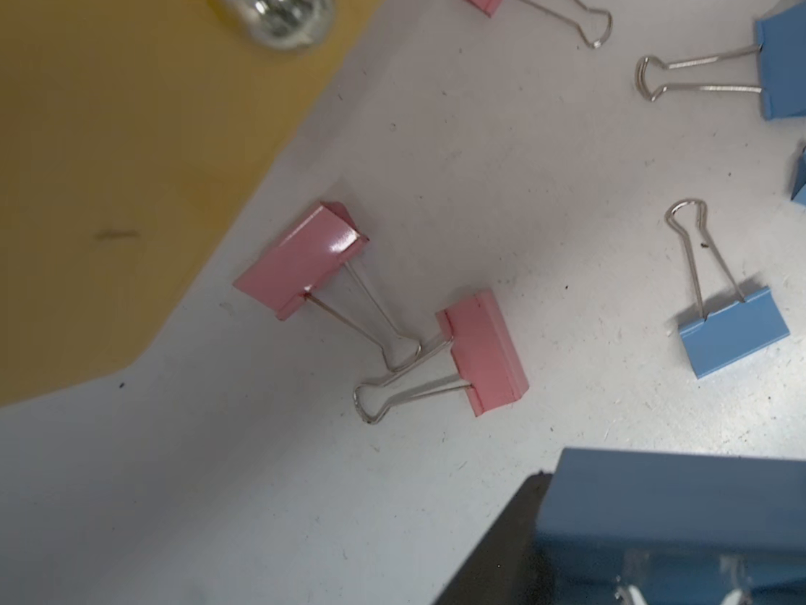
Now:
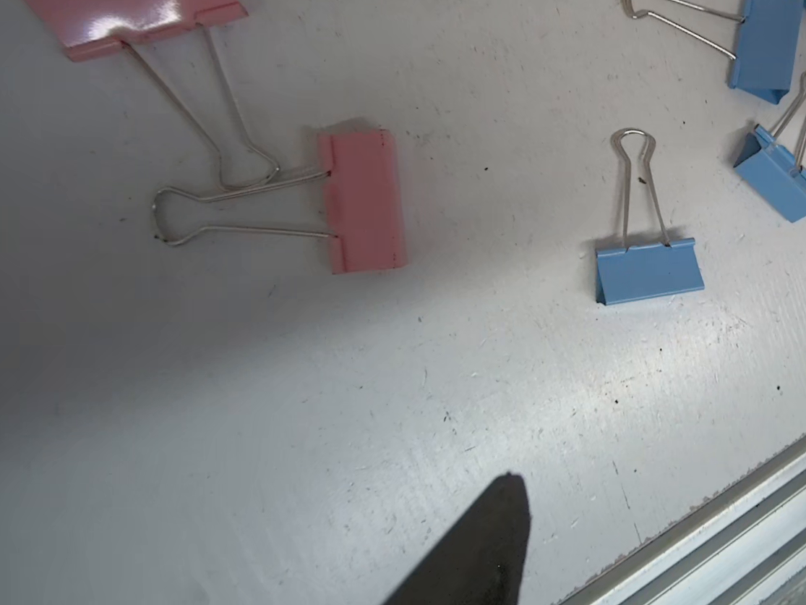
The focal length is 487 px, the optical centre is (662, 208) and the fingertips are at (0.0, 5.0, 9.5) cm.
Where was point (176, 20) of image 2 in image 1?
[330, 267]
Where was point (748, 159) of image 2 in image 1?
[804, 186]
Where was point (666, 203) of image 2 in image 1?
[734, 258]
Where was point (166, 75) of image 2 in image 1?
[335, 304]
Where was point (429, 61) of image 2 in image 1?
[498, 216]
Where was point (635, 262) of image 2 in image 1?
[716, 327]
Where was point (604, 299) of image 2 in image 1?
[698, 372]
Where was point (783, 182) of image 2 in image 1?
out of view
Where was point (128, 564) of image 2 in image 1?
out of view
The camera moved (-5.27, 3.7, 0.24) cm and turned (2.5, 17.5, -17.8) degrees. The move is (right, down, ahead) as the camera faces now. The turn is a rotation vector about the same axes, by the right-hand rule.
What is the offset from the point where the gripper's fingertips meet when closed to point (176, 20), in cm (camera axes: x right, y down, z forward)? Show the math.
Same point in image 1: (330, 267)
Lens distortion: small
Corrected for the turn = (330, 267) rotated by (-2.5, -17.5, 17.8) degrees = (37, 143)
Shift in x = 37 − 176 = -139 px
Pixels from centre = 37 − 662 = -625 px
Depth = (focal length × move right − pixels from centre × move ahead) / shift = (487 × (-5.27) − (-625) × 0.24) / (-139) = (-2566.49 − (-150)) / (-139) = -2416.49 / (-139) = 17.4 cm
Right of the camera ≈ -17.5 cm
Down from the camera ≈ -6.3 cm
From the fingertips = (right, down, depth) − fingertips = (-17.5, -6.3, 17.4) − (0.0, 5.0, 9.5) = (-17.5, -11.3, 7.9) cm
Would the fingertips close on that exact spot? no
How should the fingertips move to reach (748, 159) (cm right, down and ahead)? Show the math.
Same point in image 1: (804, 186)
Lens distortion: small
Corrected for the turn = (804, 186) rotated by (-2.5, -17.5, 17.8) degrees = (650, 228)
Shift in x = 650 − 748 = -98 px
Pixels from centre = 650 − 662 = -12 px
Depth = (focal length × move right − pixels from centre × move ahead) / shift = (487 × (-5.27) − (-12) × 0.24) / (-98) = (-2566.49 − (-2.88)) / (-98) = -2563.61 / (-98) = 26.2 cm
Right of the camera = (x − centre x) × depth / focal length = (748 − 662) × 26.2 / 487 = 4.6 cm
Down from the camera = (y − centre y) × depth / focal length = (159 − 208) × 26.2 / 487 = -2.6 cm
From the fingertips = (right, down, depth) − fingertips = (4.6, -2.6, 26.2) − (0.0, 5.0, 9.5) = (4.6, -7.6, 16.7) cm
Would the fingertips close on that exact spot? no
